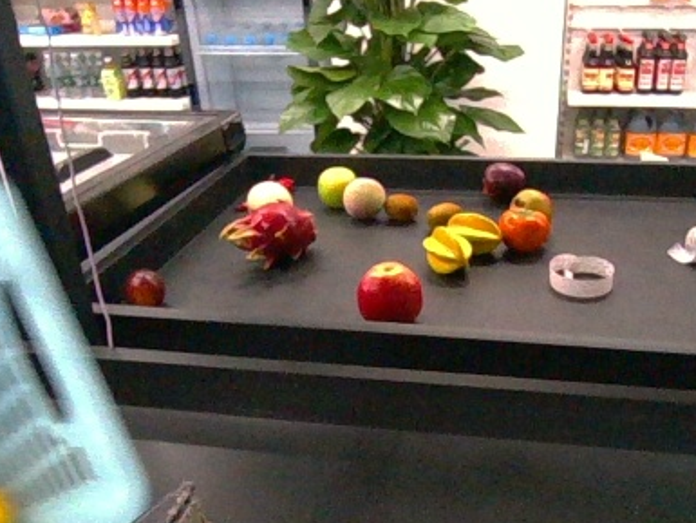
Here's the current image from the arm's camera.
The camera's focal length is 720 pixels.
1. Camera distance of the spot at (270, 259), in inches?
48.8in
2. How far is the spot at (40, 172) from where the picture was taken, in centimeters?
90.5cm
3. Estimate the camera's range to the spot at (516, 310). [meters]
1.052m
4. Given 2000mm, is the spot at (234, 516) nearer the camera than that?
Yep
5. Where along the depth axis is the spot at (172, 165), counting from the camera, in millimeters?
1451mm
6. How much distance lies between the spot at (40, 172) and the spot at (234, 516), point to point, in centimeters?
47.4cm
